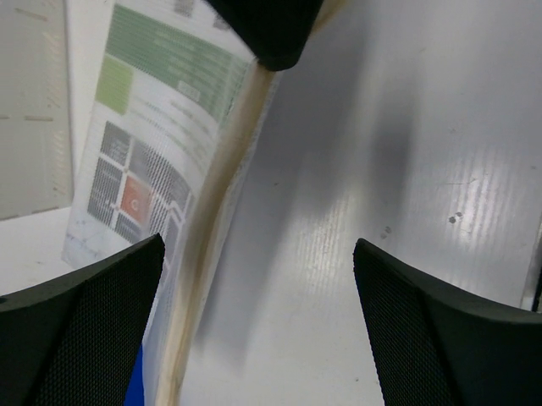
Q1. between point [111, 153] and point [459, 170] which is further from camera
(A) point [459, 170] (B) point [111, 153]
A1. (B) point [111, 153]

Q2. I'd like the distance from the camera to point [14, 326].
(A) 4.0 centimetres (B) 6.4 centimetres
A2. (B) 6.4 centimetres

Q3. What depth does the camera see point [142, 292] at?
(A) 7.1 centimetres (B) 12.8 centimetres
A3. (B) 12.8 centimetres

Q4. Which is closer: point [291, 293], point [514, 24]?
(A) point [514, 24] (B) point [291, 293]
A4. (A) point [514, 24]

